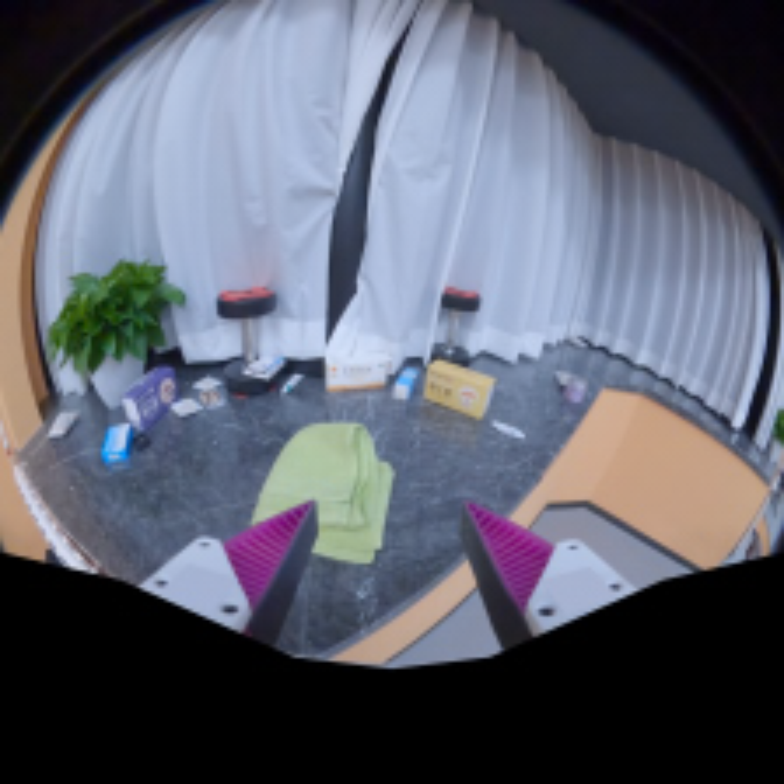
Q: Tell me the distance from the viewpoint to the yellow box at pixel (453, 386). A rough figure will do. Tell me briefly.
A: Its depth is about 784 millimetres.
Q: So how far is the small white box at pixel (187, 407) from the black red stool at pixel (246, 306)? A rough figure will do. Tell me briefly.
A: 304 millimetres
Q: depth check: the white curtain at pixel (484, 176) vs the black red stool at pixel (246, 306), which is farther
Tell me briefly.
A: My answer is the white curtain.
